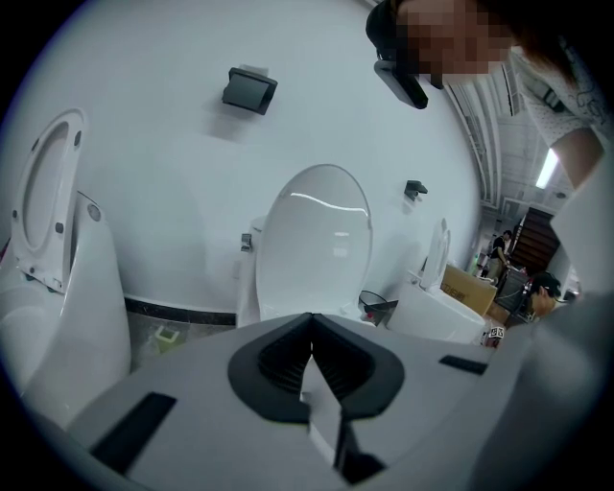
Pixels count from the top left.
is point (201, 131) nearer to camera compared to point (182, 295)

Yes

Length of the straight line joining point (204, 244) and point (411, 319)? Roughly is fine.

Around 139 cm

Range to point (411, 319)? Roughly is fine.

Around 89 cm

